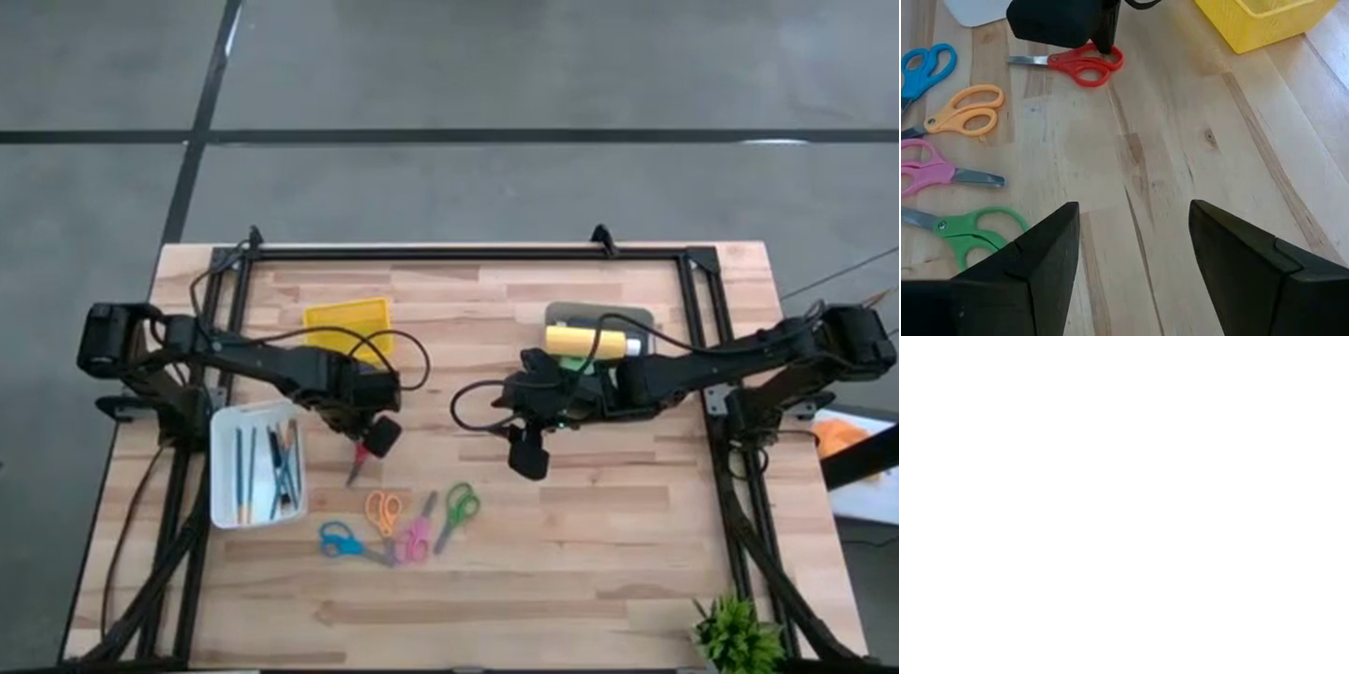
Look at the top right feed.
Query: I'd like the distance from the camera to the spot at (x=1092, y=125).
Options: 11.1 in | 7.5 in
Result: 11.1 in
Query: how far away is the spot at (x=1142, y=187) from the table at (x=1123, y=149)
Options: 1.5 in | 12.6 in | 3.1 in | 6.2 in
Result: 1.5 in
Query: Is the table at (x=1123, y=149) out past 6 in from the camera?
Options: No | Yes
Result: Yes
Query: How far off is the spot at (x=1299, y=131) from whoever took this picture?
Options: 39.6 in | 10.8 in | 20.7 in | 5.7 in
Result: 10.8 in
Query: How far from the camera would you say the spot at (x=937, y=251) is?
Options: 13.6 in | 9.0 in
Result: 9.0 in
